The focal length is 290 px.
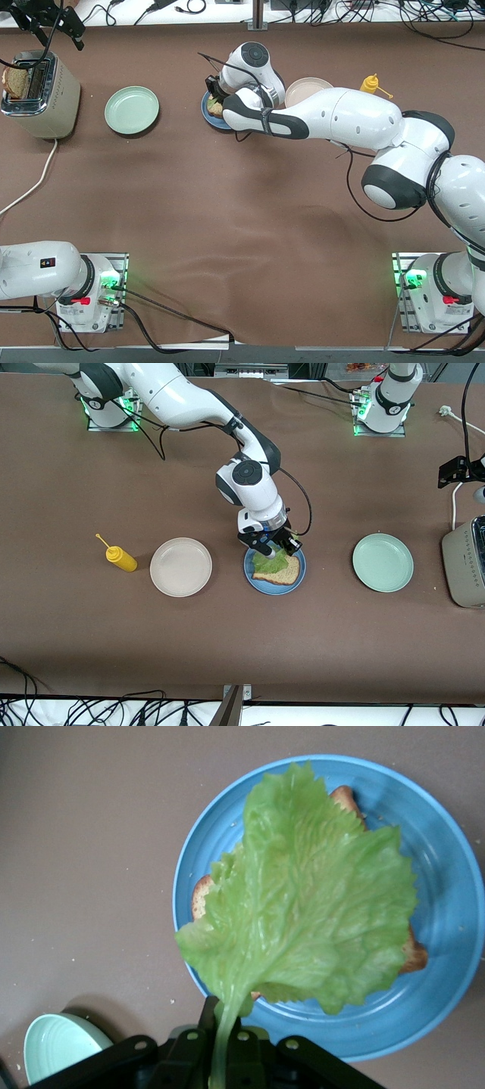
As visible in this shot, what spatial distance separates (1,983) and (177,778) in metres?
0.440

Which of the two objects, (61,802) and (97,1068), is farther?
(61,802)

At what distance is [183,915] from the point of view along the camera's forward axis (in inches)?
9.27

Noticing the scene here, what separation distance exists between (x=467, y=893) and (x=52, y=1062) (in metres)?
0.484

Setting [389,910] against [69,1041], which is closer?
[389,910]

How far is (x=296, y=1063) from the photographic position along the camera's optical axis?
10.1cm

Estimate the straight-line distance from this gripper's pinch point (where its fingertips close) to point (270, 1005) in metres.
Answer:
0.070

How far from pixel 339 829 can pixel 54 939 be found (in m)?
0.381

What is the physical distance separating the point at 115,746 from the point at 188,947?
246mm

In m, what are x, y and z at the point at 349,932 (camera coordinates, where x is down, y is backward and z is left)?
(0.010, -0.117, -0.042)

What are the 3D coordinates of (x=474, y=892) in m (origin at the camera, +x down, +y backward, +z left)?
(-0.008, -0.150, -0.119)

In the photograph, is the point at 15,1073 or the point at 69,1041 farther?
the point at 15,1073

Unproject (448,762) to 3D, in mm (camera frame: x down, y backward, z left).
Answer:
(-84, -166, -117)

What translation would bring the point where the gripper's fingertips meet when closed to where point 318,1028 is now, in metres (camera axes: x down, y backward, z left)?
(0.026, -0.045, -0.063)

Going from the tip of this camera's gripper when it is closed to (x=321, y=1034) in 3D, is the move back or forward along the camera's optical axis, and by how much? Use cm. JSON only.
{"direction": "forward", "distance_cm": 4.2}

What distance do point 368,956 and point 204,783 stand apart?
19.0 cm

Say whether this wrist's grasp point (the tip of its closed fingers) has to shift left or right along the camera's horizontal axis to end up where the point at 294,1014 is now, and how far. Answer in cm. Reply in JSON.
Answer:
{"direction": "right", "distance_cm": 4.8}

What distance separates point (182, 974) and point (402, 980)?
18.5cm

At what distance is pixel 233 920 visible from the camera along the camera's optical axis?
120mm

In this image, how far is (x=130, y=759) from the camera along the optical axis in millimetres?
269

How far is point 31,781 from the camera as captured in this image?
1.118 feet

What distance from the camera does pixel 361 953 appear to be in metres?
0.120

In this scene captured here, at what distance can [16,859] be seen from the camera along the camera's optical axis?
38.0 centimetres

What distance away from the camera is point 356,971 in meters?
0.122

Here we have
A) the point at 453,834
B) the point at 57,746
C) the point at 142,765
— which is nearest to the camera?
the point at 453,834

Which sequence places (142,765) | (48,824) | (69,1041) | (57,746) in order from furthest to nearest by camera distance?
(69,1041)
(48,824)
(57,746)
(142,765)

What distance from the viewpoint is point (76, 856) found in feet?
1.064
